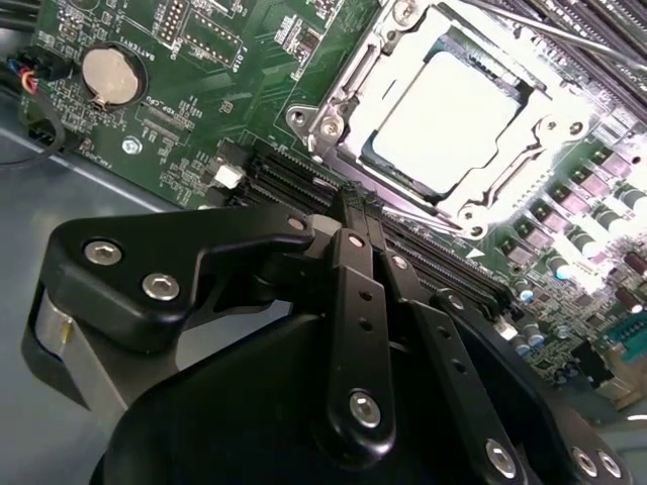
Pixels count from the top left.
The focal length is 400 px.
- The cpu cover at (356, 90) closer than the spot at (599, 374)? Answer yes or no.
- Yes
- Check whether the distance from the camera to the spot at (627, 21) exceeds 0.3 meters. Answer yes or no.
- No
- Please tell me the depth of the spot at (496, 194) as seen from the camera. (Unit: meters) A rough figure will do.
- 0.17 meters
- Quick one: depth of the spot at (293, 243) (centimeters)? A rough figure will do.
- 11 centimeters
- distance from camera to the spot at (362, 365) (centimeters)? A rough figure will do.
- 7 centimeters
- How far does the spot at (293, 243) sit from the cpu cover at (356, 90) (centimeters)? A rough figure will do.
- 7 centimeters
